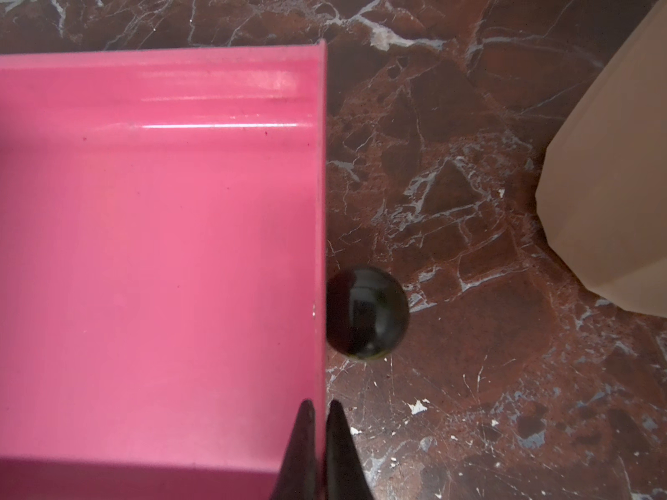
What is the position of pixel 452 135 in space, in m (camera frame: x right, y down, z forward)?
(0.098, -0.088, 0.240)

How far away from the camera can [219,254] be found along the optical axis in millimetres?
123

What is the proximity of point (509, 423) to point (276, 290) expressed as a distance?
195 millimetres

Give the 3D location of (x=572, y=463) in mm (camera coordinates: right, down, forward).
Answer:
(160, 133, 196)

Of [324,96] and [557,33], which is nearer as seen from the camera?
[324,96]

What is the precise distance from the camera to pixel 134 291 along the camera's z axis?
12.1cm

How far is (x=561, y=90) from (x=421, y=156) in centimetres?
11.8

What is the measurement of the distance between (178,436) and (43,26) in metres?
0.473

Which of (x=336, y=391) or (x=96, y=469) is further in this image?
(x=336, y=391)

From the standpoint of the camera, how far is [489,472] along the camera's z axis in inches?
7.88

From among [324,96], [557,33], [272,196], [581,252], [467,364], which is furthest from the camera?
[557,33]

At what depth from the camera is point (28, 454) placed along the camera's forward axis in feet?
0.355

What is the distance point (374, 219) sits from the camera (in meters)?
0.236

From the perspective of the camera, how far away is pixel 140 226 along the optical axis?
4.90 inches

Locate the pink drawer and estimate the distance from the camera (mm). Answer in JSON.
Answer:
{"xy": [121, 243], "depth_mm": 123}

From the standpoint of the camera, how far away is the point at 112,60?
9.8cm

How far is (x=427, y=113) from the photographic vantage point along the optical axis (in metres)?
0.245

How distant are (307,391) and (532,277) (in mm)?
192
